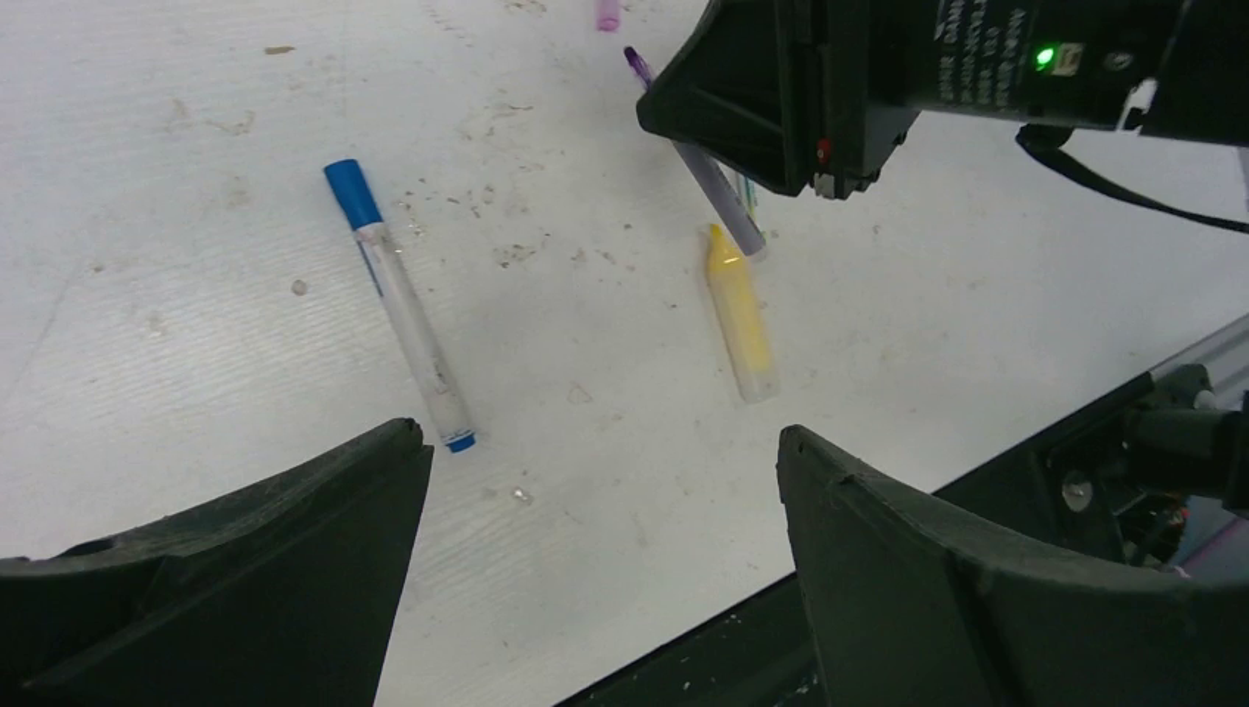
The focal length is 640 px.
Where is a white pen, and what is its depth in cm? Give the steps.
Position in the image: (413, 333)
Endpoints: (339, 161), (464, 448)
Size in the image = sqrt((464 - 339)^2 + (448 - 161)^2) = 313 px
Actual size: about 14.3 cm
Depth = focal length * actual size / size in the image = 640 * 14.3 / 313 = 29.2 cm
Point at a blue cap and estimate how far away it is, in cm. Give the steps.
Position in the image: (349, 192)
Endpoints: (338, 160), (366, 225)
Size in the image = sqrt((366 - 338)^2 + (225 - 160)^2) = 71 px
Actual size: about 3.1 cm
Depth = focal length * actual size / size in the image = 640 * 3.1 / 71 = 27.9 cm
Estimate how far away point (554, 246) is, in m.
0.34
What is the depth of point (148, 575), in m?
0.06
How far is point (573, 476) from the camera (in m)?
0.34
